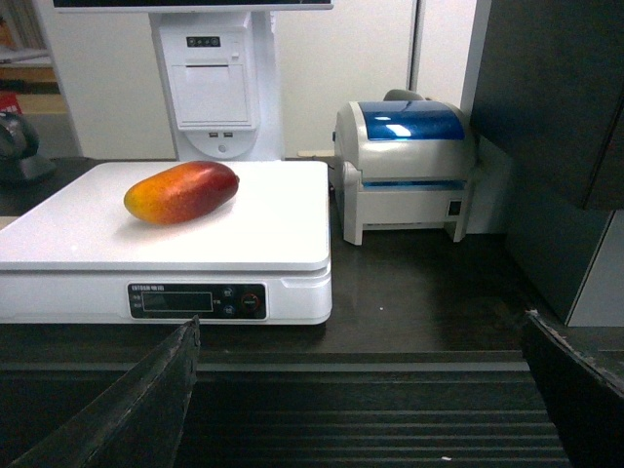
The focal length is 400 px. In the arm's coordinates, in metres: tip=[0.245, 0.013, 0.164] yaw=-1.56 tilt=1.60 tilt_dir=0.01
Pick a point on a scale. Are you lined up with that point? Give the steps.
Scale: at (245, 224)
Going straight down, the gripper lands: below the image
Error right in the image ~ -0.094 m
Error up in the image ~ 0.303 m
Image right, in the arm's axes = (cos(yaw), sin(yaw)) = (cos(-1.56), sin(-1.56)) = (0.011, -1.000)
Image up, in the arm's axes = (-sin(yaw), cos(yaw)) = (1.000, 0.011)
Move = error right * image right + error up * image up = -0.094 * (0.011, -1.000) + 0.303 * (1.000, 0.011) = (0.302, 0.097) m
Goal = tip + move = (0.245, 0.013) + (0.302, 0.097) = (0.547, 0.110) m
Length of the move = sqrt(0.302**2 + 0.097**2) = 0.317 m
Lined up (within 0.02 m)? 0.317 >= 0.02, so no
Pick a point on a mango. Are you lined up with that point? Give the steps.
Mango: at (181, 192)
Going straight down, the gripper lands: below the image
Error right in the image ~ -0.155 m
Error up in the image ~ 0.298 m
Image right, in the arm's axes = (cos(yaw), sin(yaw)) = (cos(-1.56), sin(-1.56)) = (0.011, -1.000)
Image up, in the arm's axes = (-sin(yaw), cos(yaw)) = (1.000, 0.011)
Move = error right * image right + error up * image up = -0.155 * (0.011, -1.000) + 0.298 * (1.000, 0.011) = (0.296, 0.158) m
Goal = tip + move = (0.245, 0.013) + (0.296, 0.158) = (0.541, 0.171) m
Length of the move = sqrt(0.296**2 + 0.158**2) = 0.336 m
Lined up (within 0.02 m)? 0.336 >= 0.02, so no
